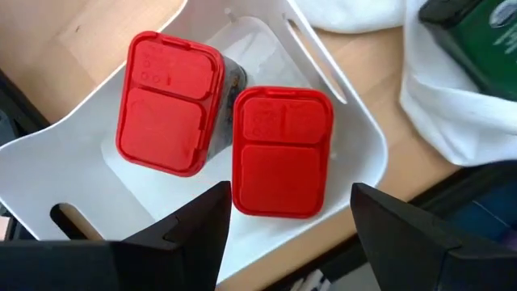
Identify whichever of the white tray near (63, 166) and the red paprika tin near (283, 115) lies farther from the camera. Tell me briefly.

the white tray

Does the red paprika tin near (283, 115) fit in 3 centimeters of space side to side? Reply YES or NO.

NO

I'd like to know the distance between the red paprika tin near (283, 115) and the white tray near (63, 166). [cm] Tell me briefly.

Close to 17.8 centimeters.

